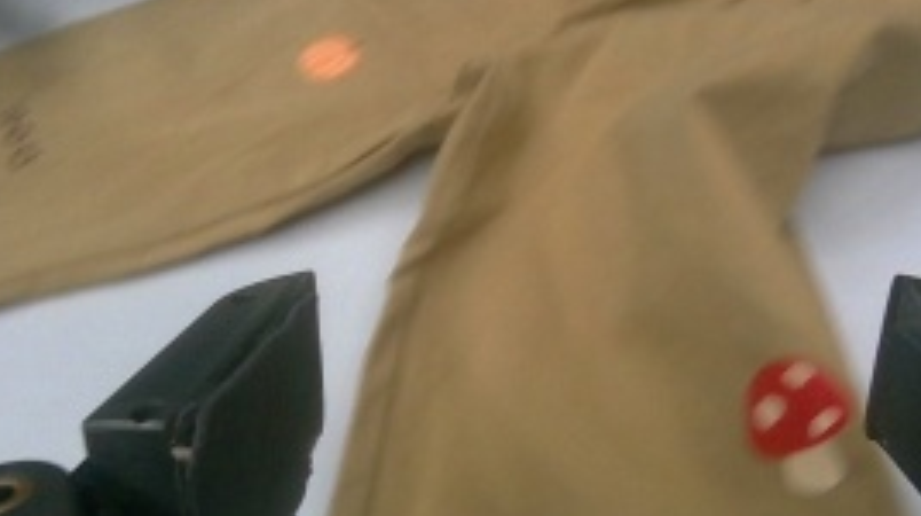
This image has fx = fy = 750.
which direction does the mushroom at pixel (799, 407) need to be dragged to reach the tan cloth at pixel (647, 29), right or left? left
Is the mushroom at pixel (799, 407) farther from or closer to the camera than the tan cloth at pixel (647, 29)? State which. closer
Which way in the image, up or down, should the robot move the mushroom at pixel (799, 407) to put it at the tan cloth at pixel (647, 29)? up
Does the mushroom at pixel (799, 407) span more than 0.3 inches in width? yes
